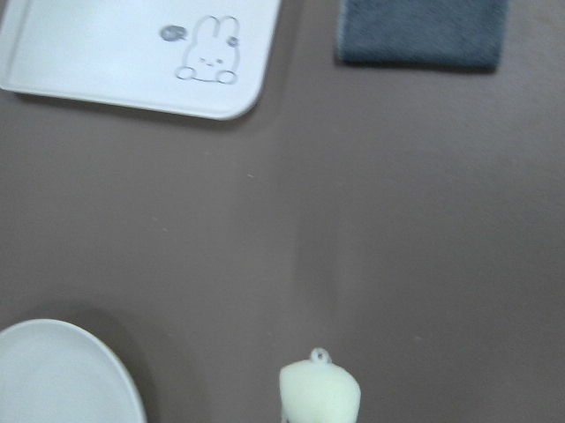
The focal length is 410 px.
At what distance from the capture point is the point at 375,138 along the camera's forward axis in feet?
1.071

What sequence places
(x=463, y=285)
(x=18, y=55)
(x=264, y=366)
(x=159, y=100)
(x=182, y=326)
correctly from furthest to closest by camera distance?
(x=18, y=55) → (x=159, y=100) → (x=182, y=326) → (x=264, y=366) → (x=463, y=285)

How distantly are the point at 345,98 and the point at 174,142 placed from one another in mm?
158

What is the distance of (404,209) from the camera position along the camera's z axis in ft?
1.018

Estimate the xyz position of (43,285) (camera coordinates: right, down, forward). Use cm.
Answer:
(-22.6, 7.1, 38.4)

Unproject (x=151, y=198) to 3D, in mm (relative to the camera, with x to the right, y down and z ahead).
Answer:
(-119, -10, 369)

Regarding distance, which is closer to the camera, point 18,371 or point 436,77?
point 436,77

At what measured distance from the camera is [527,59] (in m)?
0.299

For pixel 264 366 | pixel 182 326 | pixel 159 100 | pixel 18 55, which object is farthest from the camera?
pixel 18 55

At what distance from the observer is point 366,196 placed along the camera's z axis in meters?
0.320

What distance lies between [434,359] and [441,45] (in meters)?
0.230

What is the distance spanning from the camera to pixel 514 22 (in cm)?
30.4

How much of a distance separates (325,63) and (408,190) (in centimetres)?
13.1

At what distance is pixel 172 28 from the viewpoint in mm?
385

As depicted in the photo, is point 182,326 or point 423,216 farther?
point 182,326

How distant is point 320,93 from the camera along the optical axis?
34.5 cm

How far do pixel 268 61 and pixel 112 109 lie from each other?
0.161 meters

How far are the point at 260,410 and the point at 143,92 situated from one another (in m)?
0.293

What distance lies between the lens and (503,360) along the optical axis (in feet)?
0.892

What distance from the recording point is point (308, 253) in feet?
1.063

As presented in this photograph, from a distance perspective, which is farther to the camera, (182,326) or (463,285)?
(182,326)

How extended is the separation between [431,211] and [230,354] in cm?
19.2

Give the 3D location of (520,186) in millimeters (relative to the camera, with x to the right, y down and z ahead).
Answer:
(167, -17, 288)
